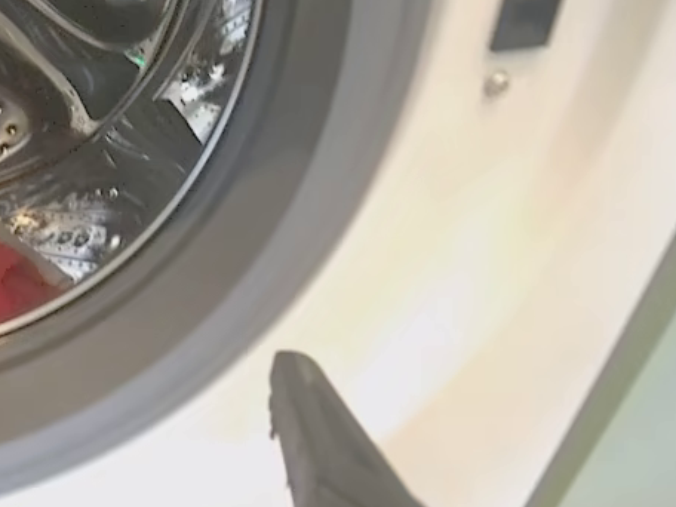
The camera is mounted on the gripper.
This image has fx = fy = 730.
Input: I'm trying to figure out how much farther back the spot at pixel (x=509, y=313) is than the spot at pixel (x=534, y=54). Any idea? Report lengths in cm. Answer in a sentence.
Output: The depth of the spot at pixel (x=509, y=313) exceeds that of the spot at pixel (x=534, y=54) by 5.5 centimetres.
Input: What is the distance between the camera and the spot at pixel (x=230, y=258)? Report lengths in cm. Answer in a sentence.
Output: The spot at pixel (x=230, y=258) appears at a camera distance of 26.5 centimetres.
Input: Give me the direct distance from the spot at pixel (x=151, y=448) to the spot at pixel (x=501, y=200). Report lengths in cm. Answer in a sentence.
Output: The real-world distance between the spot at pixel (x=151, y=448) and the spot at pixel (x=501, y=200) is approximately 16.8 centimetres.
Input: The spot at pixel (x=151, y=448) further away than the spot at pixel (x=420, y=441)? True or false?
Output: false
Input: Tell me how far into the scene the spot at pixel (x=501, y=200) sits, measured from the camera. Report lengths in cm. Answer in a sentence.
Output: The spot at pixel (x=501, y=200) sits 29.4 centimetres from the camera.
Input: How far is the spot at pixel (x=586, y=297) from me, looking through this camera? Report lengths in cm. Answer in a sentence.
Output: Measured from the camera, the spot at pixel (x=586, y=297) is 33.4 centimetres away.
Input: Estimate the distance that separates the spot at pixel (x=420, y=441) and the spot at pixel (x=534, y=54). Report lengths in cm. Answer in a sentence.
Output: Measured point to point, the spot at pixel (x=420, y=441) and the spot at pixel (x=534, y=54) are 17.4 centimetres apart.
